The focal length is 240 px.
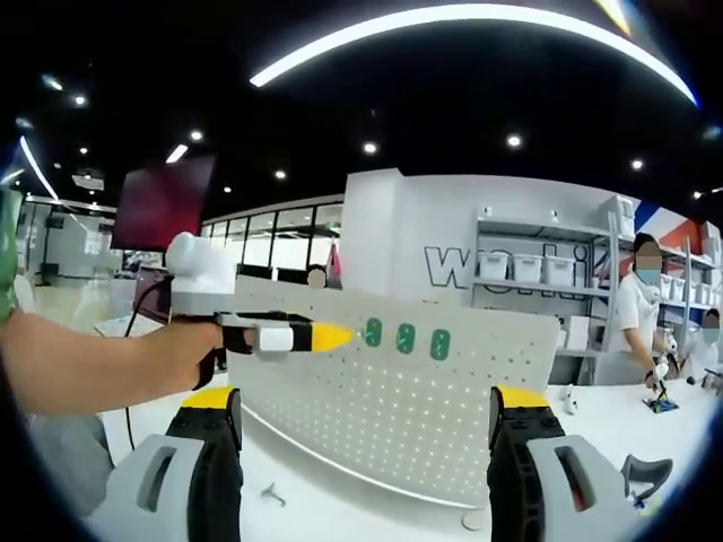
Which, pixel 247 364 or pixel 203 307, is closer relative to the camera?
pixel 203 307

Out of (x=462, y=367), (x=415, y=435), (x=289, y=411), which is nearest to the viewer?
(x=462, y=367)

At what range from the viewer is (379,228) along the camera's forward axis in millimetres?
2781

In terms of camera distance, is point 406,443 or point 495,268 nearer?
point 406,443

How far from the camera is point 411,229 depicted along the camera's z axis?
2852 millimetres

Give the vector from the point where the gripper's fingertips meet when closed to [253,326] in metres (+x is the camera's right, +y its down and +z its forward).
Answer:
(-0.112, -0.013, 0.068)

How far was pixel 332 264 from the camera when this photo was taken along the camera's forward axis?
9.541ft

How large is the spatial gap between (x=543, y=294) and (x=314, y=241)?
359.8cm

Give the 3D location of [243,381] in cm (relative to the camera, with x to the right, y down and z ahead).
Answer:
(-32.2, 26.9, 53.2)

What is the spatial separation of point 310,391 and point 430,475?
27.9 cm

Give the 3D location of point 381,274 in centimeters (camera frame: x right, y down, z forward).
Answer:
(18.6, -5.2, 274.3)

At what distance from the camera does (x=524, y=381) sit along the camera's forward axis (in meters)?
0.249

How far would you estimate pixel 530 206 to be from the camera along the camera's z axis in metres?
2.186

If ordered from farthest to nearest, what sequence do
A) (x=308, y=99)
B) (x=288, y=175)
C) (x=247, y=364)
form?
1. (x=288, y=175)
2. (x=308, y=99)
3. (x=247, y=364)

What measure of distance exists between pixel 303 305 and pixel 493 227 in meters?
2.215

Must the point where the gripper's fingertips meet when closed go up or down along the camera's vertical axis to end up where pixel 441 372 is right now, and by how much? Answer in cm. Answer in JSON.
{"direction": "down", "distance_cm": 7.5}

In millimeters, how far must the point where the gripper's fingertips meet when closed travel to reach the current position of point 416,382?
227

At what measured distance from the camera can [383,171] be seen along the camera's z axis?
2.805 meters

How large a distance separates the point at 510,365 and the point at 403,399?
0.165 m

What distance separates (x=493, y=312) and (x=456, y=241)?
252.6 cm

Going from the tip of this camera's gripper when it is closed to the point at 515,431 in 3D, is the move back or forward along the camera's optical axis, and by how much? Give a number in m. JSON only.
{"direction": "back", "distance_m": 0.068}

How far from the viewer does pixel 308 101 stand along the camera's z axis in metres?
2.188

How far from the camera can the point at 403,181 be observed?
2916 millimetres

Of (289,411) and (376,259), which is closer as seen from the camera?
(289,411)

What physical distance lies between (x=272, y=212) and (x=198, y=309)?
514.1 cm

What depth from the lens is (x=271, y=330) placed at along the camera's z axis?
0.202m

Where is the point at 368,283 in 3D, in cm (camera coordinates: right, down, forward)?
(4.4, 5.3, 280.5)
